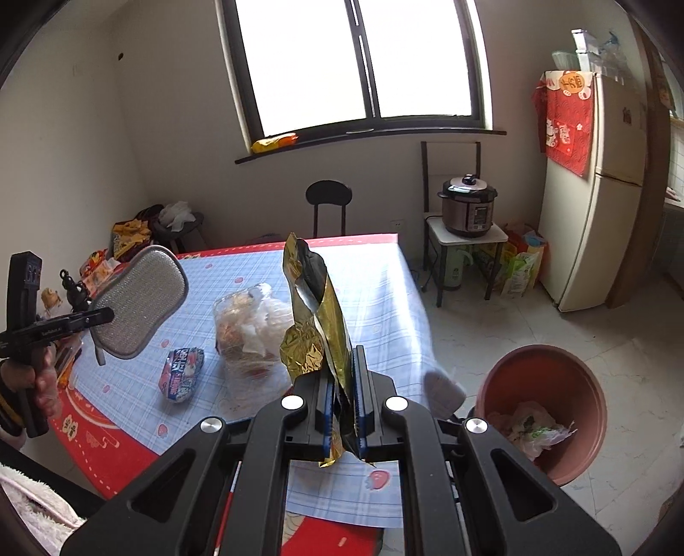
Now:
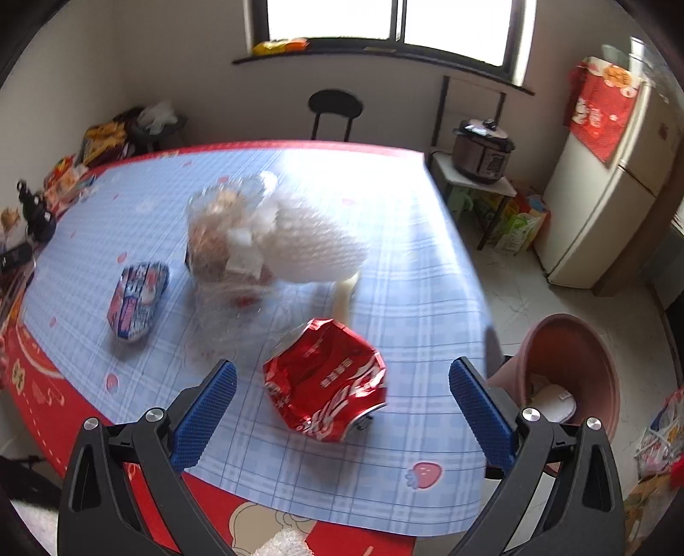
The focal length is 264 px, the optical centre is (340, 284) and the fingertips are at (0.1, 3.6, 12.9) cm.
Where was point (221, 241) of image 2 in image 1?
[238, 333]
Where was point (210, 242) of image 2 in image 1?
[231, 333]
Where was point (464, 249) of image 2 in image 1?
[421, 314]
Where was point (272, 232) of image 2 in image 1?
[265, 327]
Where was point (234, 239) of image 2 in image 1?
[247, 331]
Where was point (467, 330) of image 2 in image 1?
[409, 376]
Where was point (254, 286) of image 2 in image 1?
[261, 361]
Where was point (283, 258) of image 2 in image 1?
[275, 343]
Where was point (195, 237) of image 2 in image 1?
[221, 330]
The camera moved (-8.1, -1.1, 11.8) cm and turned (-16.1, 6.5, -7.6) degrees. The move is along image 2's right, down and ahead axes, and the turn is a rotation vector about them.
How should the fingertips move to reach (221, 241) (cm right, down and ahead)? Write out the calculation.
Match in image 1: (238, 333)
Lens distortion: too large to triangulate
Depth by eye ≈ 24.5 cm
Right of the camera ≈ -12.0 cm
Down from the camera ≈ -4.3 cm
From the fingertips = (right, down, depth) - fingertips = (-12.0, -4.3, 24.5) - (0.1, 3.6, 12.9) = (-12.1, -7.9, 11.6) cm
If I closed now, would that point be between the fingertips? no
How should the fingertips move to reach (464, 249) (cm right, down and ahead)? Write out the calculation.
Match in image 1: (421, 314)
Lens distortion: too large to triangulate
Depth by eye ≈ 32.2 cm
Right of the camera ≈ 16.5 cm
Down from the camera ≈ -4.6 cm
From the fingertips = (right, down, depth) - fingertips = (16.5, -4.6, 32.2) - (0.1, 3.6, 12.9) = (16.4, -8.2, 19.3) cm
If I closed now, would that point be between the fingertips? no
